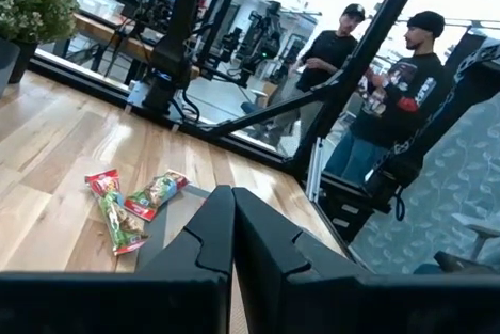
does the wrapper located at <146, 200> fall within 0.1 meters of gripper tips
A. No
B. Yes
A. No

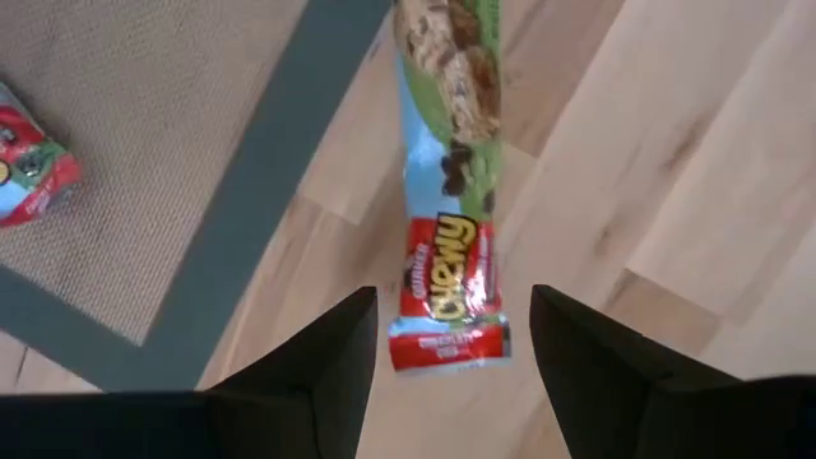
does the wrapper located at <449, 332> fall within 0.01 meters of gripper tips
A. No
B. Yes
A. No

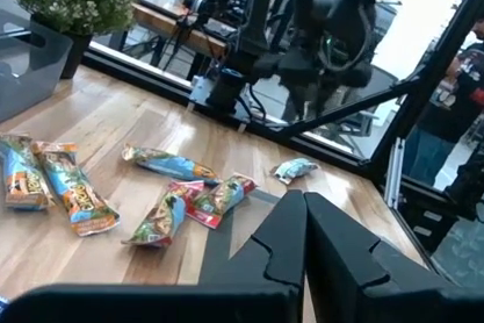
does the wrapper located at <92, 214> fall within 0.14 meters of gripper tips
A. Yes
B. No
B. No

